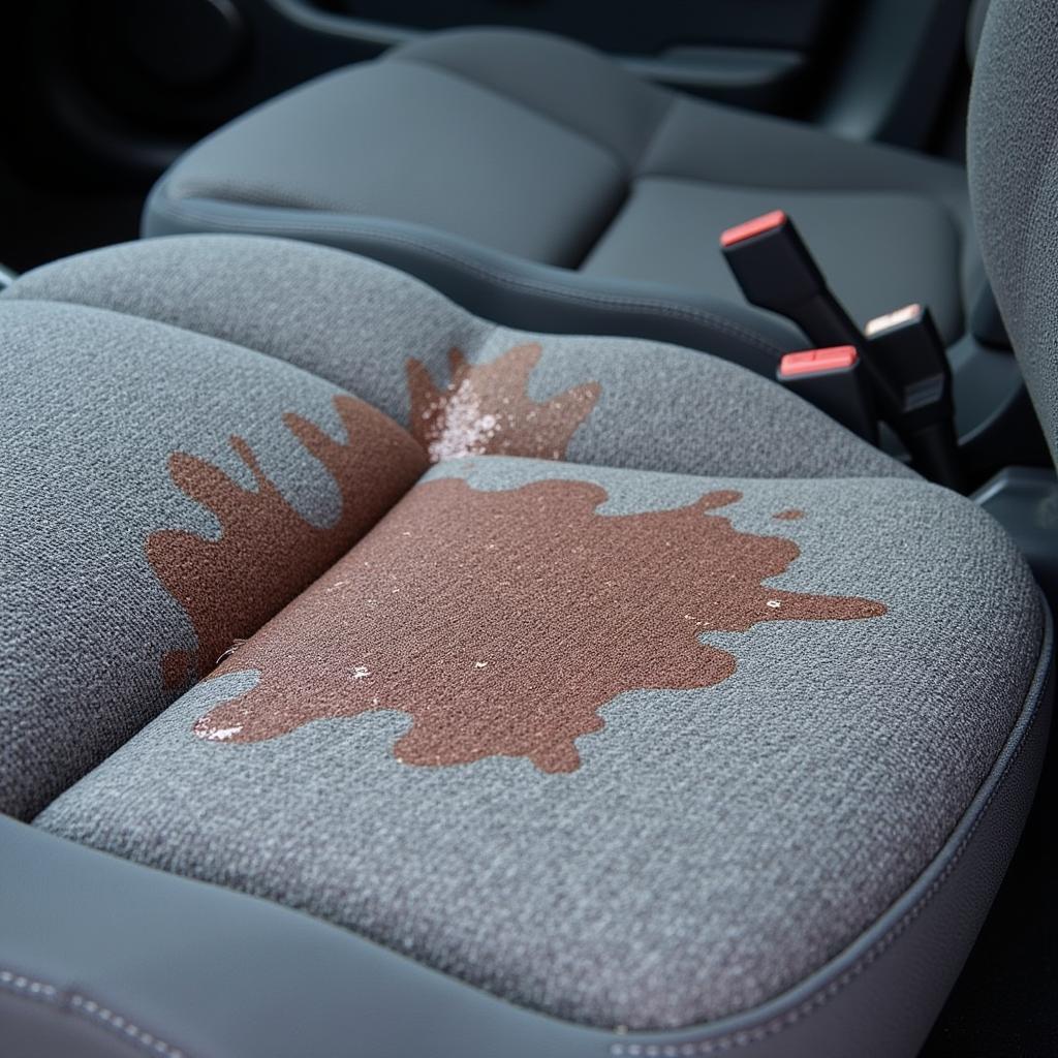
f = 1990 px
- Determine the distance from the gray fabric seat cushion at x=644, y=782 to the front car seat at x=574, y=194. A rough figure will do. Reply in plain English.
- Straight-line distance, the gray fabric seat cushion at x=644, y=782 to the front car seat at x=574, y=194: 69 cm.
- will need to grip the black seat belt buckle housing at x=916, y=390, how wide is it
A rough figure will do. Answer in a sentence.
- Side to side, the width of the black seat belt buckle housing at x=916, y=390 is about 4 cm.
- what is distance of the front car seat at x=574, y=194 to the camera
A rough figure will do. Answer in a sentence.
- From the viewpoint of this photo, the front car seat at x=574, y=194 is 135 cm away.
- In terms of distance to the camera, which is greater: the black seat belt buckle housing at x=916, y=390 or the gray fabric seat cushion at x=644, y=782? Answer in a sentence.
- In this photo, of the black seat belt buckle housing at x=916, y=390 and the gray fabric seat cushion at x=644, y=782, the more distant one is the black seat belt buckle housing.
